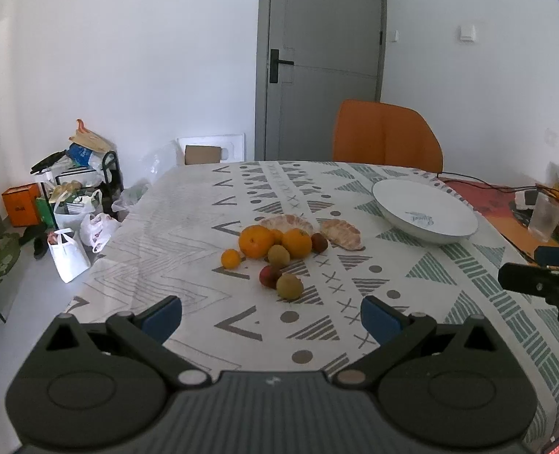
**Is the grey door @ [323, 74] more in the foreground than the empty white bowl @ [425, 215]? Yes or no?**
No.

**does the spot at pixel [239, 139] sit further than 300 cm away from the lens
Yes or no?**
No.

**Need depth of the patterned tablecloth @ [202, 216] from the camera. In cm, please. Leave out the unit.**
41.5

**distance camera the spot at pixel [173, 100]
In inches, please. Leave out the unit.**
61.4

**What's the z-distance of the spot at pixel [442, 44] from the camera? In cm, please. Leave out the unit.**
98.7

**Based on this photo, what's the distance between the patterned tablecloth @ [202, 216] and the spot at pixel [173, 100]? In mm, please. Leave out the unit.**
1525

